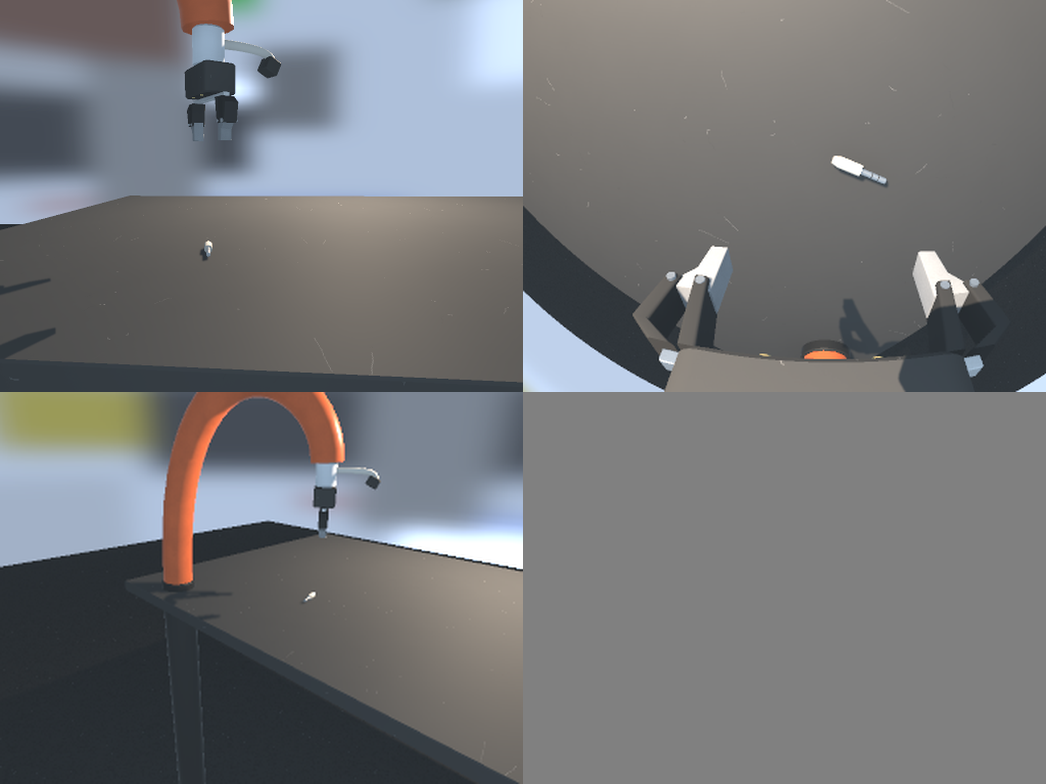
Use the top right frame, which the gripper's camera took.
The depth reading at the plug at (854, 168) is 28.4 cm.
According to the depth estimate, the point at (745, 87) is 27.3 cm from the camera.
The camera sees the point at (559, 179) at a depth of 38.3 cm.
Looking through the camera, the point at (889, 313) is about 40.3 cm away.
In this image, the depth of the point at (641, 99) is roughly 29.6 cm.
